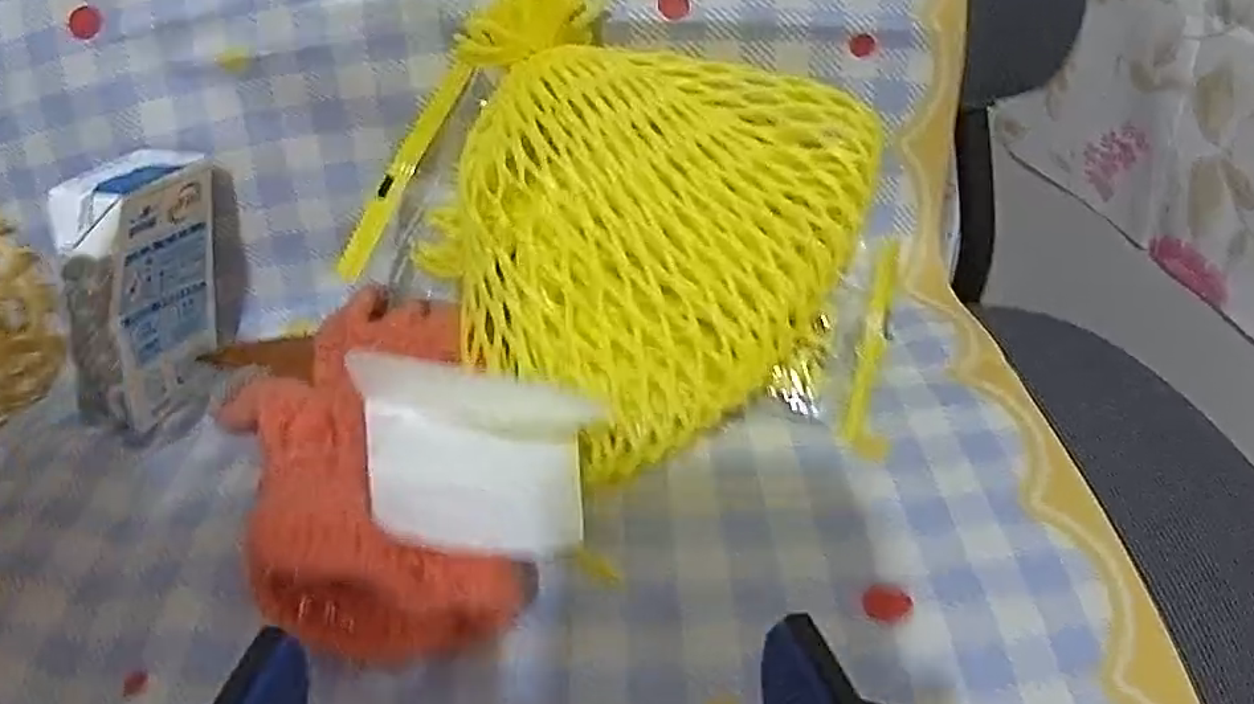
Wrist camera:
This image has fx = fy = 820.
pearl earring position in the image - Not in frame
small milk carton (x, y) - (x=150, y=301)
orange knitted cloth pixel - (x=348, y=552)
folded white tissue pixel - (x=474, y=473)
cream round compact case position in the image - No cream round compact case in this image
